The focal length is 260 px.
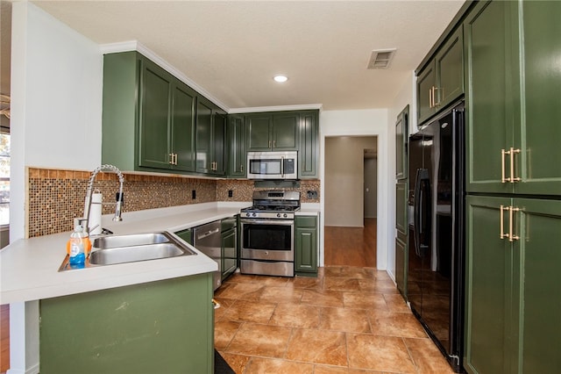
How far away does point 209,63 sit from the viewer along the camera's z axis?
96.2 inches

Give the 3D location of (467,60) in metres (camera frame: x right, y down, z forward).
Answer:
(1.17, -0.80, 1.64)

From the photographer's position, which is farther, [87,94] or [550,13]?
[87,94]

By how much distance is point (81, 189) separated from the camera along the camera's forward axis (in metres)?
2.07

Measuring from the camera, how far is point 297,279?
133 inches

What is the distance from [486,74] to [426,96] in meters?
0.94

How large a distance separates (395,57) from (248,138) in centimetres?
218

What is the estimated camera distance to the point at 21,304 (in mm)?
1517

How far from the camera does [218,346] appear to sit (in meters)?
1.96

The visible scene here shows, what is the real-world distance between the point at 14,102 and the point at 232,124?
8.20 feet

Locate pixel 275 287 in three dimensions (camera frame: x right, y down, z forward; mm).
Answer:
(-58, 1199, 3121)

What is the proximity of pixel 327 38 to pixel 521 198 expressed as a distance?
161 cm

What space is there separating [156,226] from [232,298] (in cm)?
117

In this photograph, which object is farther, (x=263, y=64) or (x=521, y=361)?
(x=263, y=64)

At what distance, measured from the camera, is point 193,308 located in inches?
45.9

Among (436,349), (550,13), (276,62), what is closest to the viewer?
(550,13)

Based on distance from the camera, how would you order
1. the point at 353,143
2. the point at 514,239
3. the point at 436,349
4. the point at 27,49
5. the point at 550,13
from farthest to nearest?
the point at 353,143 → the point at 436,349 → the point at 27,49 → the point at 514,239 → the point at 550,13

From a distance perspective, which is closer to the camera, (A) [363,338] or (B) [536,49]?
(B) [536,49]

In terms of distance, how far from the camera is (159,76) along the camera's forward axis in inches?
92.7

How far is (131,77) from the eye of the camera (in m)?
2.10

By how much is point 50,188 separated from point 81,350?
1343 mm

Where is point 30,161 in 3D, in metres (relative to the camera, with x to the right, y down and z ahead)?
(-1.56, -0.16, 1.63)

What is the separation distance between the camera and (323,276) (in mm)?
3480
